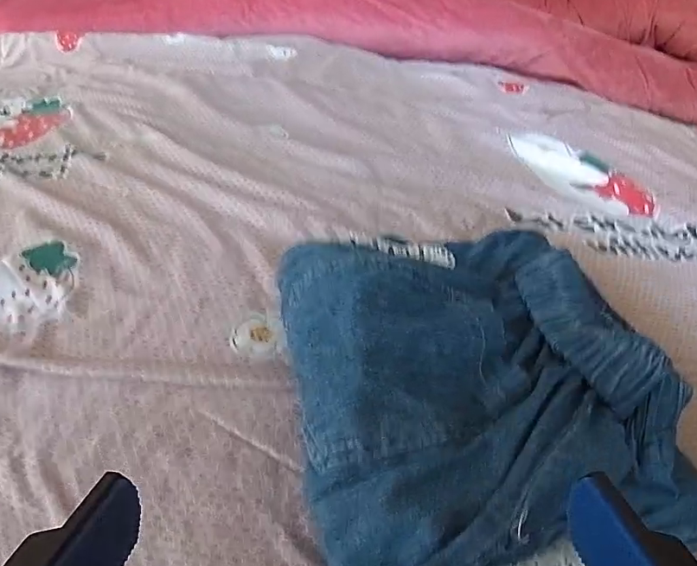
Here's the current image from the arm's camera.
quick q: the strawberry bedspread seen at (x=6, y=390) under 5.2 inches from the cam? no
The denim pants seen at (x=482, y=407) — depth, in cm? 18.8 centimetres
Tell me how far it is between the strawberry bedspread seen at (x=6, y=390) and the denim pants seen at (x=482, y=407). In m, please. 0.221 metres
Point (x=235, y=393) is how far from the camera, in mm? 240 millimetres
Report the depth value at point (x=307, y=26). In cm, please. 66.3 centimetres
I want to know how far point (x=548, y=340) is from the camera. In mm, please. 216 millimetres
